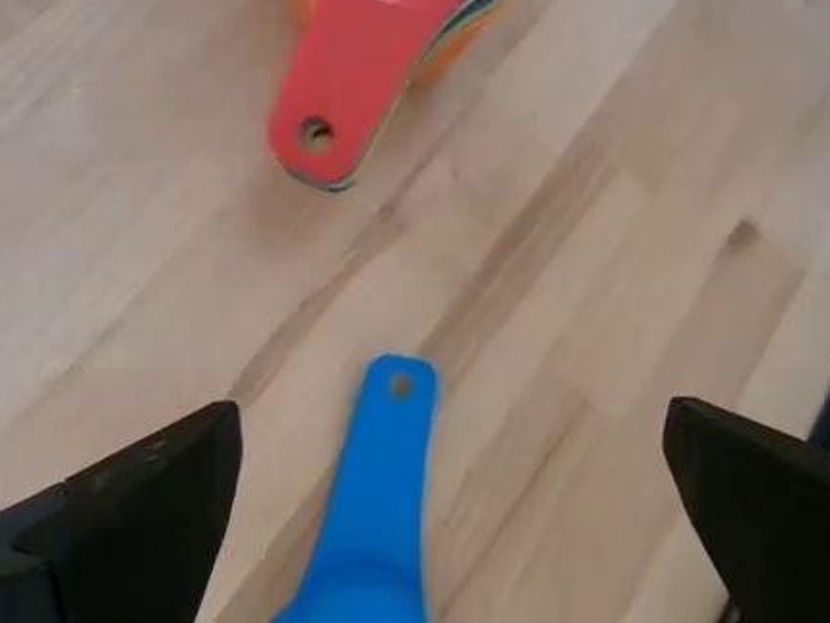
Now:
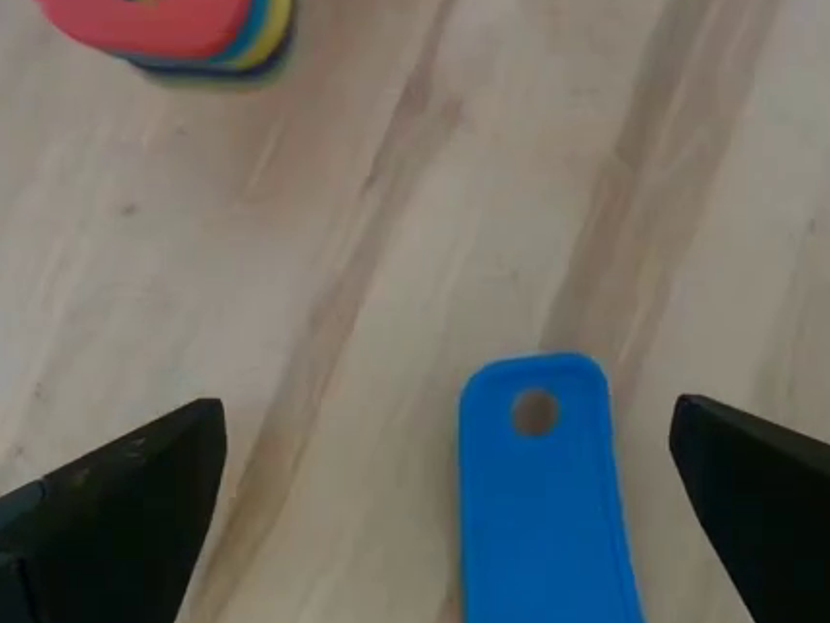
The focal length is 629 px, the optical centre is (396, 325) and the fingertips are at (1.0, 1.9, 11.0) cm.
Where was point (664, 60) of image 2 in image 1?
[513, 236]
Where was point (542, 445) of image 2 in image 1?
[400, 403]
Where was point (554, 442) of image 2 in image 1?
[406, 403]
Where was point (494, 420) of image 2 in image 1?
[381, 384]
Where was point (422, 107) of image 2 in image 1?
[388, 219]
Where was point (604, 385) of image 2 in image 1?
[438, 386]
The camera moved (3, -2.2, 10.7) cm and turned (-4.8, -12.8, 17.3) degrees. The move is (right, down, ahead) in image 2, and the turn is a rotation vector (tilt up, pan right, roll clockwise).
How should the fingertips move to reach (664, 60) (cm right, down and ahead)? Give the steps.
Match in image 1: (513, 236)
Lens distortion: small
With the camera's turn undone = (513, 236) rotated by (4.8, 12.8, -17.3) degrees = (625, 119)
Disparity in y = 119 − 60 = 59 px
Pixels from centre = 119 − 325 = -206 px
Depth = (focal length × move down − pixels from centre × move ahead) / disparity = (629 × (-2.2) − (-206) × 10.7) / 59 = (-1383.8 − (-2204.2)) / 59 = 820.4 / 59 = 13.9 cm
Right of the camera = (x − centre x) × depth / focal length = (664 − 396) × 13.9 / 629 = 5.9 cm
Down from the camera = (y − centre y) × depth / focal length = (60 − 325) × 13.9 / 629 = -5.9 cm
From the fingertips = (right, down, depth) − fingertips = (5.9, -5.9, 13.9) − (1.0, 1.9, 11.0) = (4.9, -7.8, 2.9) cm
Between the fingers? no
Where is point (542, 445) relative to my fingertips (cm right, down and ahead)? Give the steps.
Match in image 1: (400, 403)
Lens distortion: small
With the camera's turn undone = (400, 403) rotated by (4.8, 12.8, -17.3) degrees = (556, 326)
Disparity in y = 326 − 445 = -119 px
Pixels from centre = 326 − 325 = 1 px
Depth = (focal length × move down − pixels from centre × move ahead) / disparity = (629 × (-2.2) − 1 × 10.7) / (-119) = (-1383.8 − 10.7) / (-119) = -1394.5 / (-119) = 11.7 cm
Right of the camera = (x − centre x) × depth / focal length = (542 − 396) × 11.7 / 629 = 2.7 cm
Down from the camera = (y − centre y) × depth / focal length = (445 − 325) × 11.7 / 629 = 2.2 cm
From the fingertips = (right, down, depth) − fingertips = (2.7, 2.2, 11.7) − (1.0, 1.9, 11.0) = (1.7, 0.3, 0.7) cm
Between the fingers? maybe
